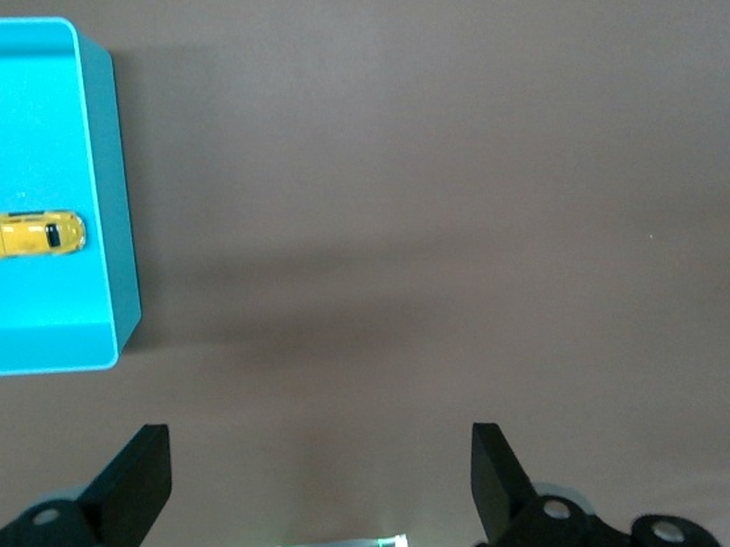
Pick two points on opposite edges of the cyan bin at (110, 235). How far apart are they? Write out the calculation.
Physical size ≈ 32.9 cm
Opposite edges: (34, 17), (34, 372)
Apparent size = 372 - 17 = 355 px
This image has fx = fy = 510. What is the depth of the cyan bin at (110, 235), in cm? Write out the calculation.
Distance = focal length · physical size / apparent size = 510 · 32.9 / 355 = 47.3 cm
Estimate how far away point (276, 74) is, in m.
0.548
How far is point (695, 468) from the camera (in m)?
0.701
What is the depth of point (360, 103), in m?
0.562
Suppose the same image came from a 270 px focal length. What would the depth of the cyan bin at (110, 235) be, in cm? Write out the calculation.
Distance = focal length · physical size / apparent size = 270 · 32.9 / 355 = 25.0 cm
